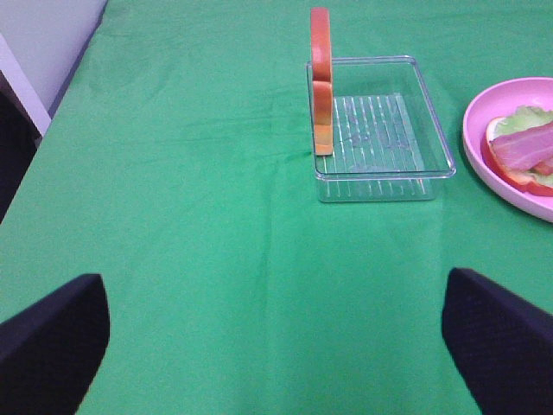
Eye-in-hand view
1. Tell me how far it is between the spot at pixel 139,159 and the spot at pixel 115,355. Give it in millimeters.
225
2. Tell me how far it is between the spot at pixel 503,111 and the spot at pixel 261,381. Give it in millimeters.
408
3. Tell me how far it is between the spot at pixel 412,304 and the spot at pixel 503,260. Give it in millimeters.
100
